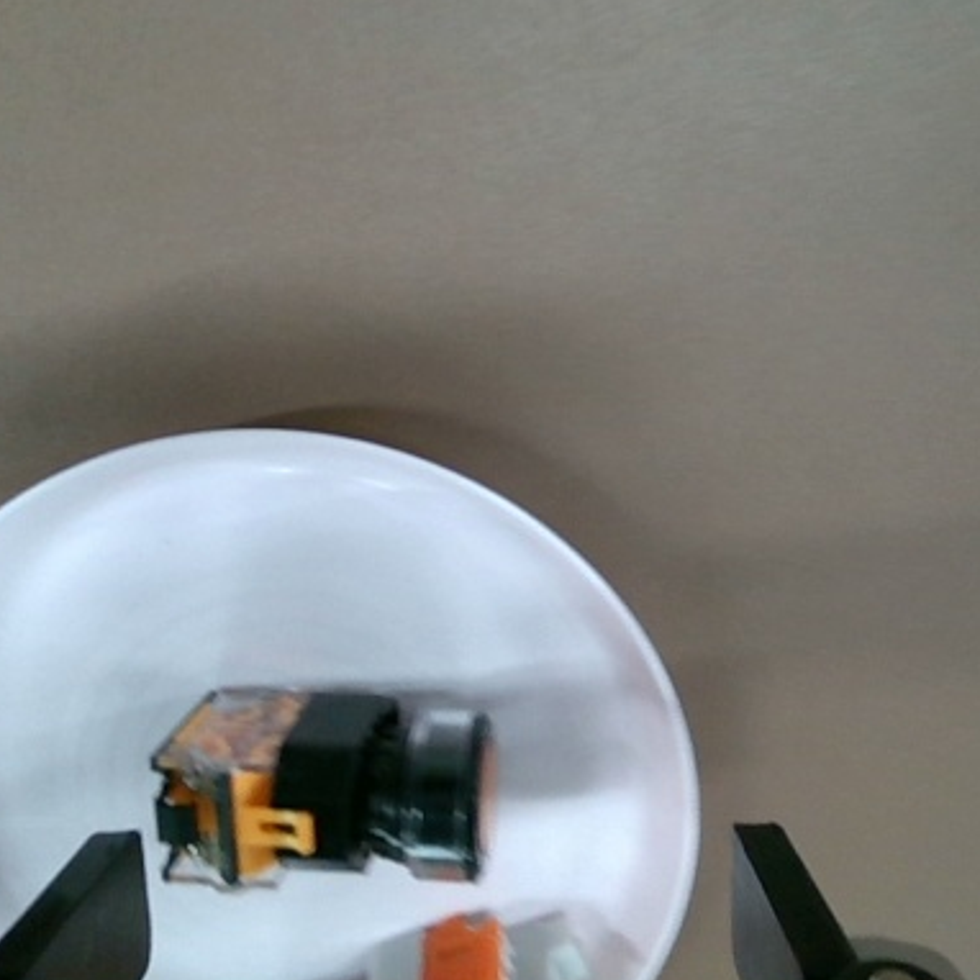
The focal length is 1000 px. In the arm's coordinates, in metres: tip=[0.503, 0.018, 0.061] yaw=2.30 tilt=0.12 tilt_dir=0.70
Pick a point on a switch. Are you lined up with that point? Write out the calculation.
Switch: at (321, 781)
Where the gripper would land: (448, 735)
Error right in the picture ≈ -0.024 m
Error up in the picture ≈ -0.006 m
Picture right, in the arm's axes = (cos(yaw), sin(yaw)) = (cos(2.30), sin(2.30)) = (-0.666, 0.746)
Picture up, in the arm's axes = (-sin(yaw), cos(yaw)) = (-0.746, -0.666)
Move = error right · picture right + error up · picture up = -0.024 · (-0.666, 0.746) + (-0.006) · (-0.746, -0.666) = (0.020, -0.014) m
Goal = tip + move = (0.503, 0.018) + (0.020, -0.014) = (0.523, 0.004) m
Length of the move = √(0.020² + (-0.014)²) = 0.024 m
Lined up (within 0.02 m)? 0.024 ≥ 0.02, so no
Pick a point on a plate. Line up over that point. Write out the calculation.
Plate: at (11, 658)
Where the gripper would land: (448, 735)
Error right in the picture ≈ -0.100 m
Error up in the picture ≈ 0.007 m
Picture right, in the arm's axes = (cos(yaw), sin(yaw)) = (cos(2.30), sin(2.30)) = (-0.666, 0.746)
Picture up, in the arm's axes = (-sin(yaw), cos(yaw)) = (-0.746, -0.666)
Move = error right · picture right + error up · picture up = -0.100 · (-0.666, 0.746) + 0.007 · (-0.746, -0.666) = (0.061, -0.079) m
Goal = tip + move = (0.503, 0.018) + (0.061, -0.079) = (0.564, -0.061) m
Length of the move = √(0.061² + (-0.079)²) = 0.100 m
Lined up before the move (within 0.02 m)? 0.100 ≥ 0.02, so no
